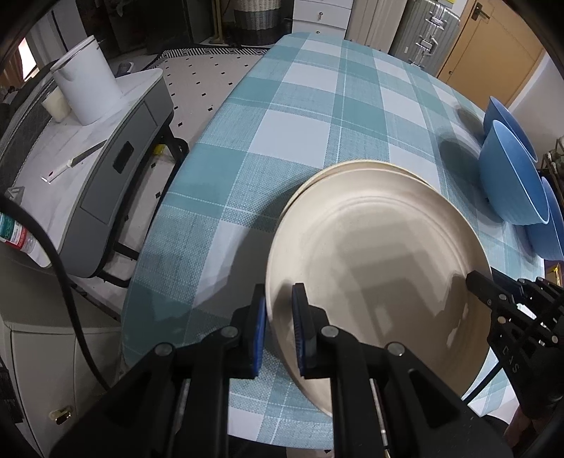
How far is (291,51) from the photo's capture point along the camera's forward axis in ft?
0.95

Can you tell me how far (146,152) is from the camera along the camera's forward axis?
47.1cm

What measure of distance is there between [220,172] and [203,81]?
1.10 m

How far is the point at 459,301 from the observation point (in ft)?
0.45

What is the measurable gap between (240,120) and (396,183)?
0.17 meters

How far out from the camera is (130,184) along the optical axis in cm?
44.1

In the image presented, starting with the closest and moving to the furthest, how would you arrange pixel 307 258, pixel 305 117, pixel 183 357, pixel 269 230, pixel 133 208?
pixel 183 357 → pixel 307 258 → pixel 269 230 → pixel 305 117 → pixel 133 208

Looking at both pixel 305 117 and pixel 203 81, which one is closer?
pixel 305 117

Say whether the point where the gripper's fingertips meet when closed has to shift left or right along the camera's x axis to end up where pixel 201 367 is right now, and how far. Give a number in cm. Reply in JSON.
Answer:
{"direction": "left", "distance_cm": 2.5}

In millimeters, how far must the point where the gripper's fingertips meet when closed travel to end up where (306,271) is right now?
22

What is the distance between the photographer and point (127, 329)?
13.9cm

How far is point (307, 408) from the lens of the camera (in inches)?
5.07

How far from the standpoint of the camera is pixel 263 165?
7.76 inches

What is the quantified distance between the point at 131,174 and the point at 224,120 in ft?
1.25

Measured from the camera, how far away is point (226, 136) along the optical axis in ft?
0.68

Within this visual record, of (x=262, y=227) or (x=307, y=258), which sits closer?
(x=307, y=258)

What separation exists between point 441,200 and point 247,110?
22.8cm

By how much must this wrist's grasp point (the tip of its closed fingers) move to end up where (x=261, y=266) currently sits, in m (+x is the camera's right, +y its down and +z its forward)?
(-0.014, -0.010, 0.036)

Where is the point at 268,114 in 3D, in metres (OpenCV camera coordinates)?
(-0.013, -0.137, 0.222)

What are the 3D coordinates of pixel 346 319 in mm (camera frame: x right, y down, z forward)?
(46, 59, 137)

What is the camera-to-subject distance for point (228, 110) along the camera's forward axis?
222mm

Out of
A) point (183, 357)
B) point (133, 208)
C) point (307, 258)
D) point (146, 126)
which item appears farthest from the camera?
point (133, 208)

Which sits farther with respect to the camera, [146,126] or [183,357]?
[146,126]

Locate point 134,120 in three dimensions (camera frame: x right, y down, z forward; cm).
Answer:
(-35.1, -27.4, 38.1)

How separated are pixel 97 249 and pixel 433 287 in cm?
57.9

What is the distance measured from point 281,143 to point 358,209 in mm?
105

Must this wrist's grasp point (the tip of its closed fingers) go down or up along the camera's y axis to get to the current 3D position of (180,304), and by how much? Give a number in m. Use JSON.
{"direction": "down", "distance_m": 0.021}
